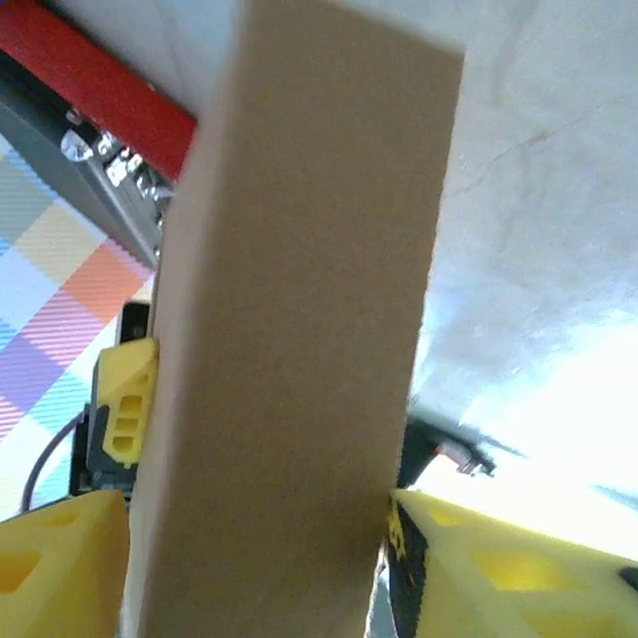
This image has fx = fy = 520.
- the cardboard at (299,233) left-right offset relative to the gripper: 0.3 in to the right
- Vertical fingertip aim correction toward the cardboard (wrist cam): Up
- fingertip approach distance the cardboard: 0.4 in
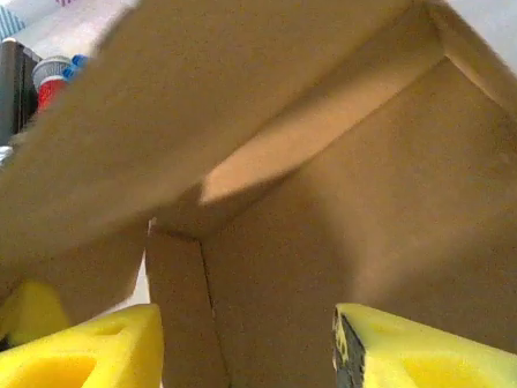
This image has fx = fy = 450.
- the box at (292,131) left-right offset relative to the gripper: 1.1 in to the right
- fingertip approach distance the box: 6.4 in
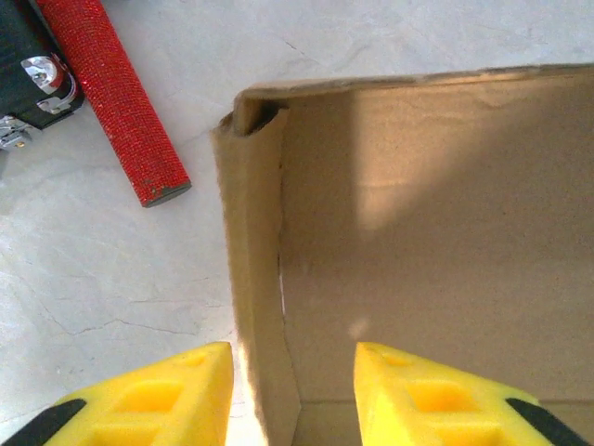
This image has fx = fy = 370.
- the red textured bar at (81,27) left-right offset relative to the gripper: 5.4 in to the left
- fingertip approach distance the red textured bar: 7.9 in
